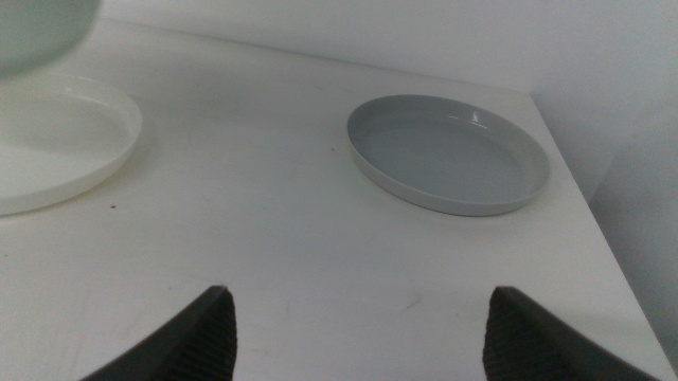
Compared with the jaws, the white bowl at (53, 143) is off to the left.
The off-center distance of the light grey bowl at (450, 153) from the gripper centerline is 10 cm right.
